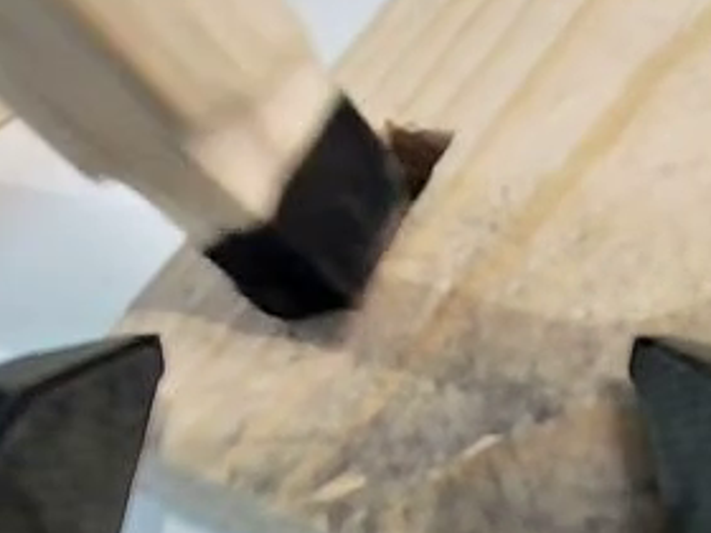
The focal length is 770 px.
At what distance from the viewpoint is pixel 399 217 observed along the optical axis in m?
0.12

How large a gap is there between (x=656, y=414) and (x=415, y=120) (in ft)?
0.23

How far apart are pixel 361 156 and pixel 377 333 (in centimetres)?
2.7

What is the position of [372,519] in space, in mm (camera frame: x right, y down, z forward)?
(2, 32, 94)

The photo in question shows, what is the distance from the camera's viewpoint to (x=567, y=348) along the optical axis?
0.10 m

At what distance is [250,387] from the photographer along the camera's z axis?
0.11 metres

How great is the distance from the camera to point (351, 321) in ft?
0.37

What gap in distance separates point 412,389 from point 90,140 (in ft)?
0.17

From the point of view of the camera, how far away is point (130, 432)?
0.285ft

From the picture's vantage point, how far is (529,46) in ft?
0.47

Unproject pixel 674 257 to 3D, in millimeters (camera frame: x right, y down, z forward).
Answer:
(44, -1, 107)

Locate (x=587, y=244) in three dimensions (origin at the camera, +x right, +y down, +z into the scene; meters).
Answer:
(0.034, -0.003, 0.112)

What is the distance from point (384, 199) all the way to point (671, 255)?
0.04 metres

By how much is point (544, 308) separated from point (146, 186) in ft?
0.18

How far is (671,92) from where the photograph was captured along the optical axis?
127 mm

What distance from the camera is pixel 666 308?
0.335ft

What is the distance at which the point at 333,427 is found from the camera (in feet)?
0.34
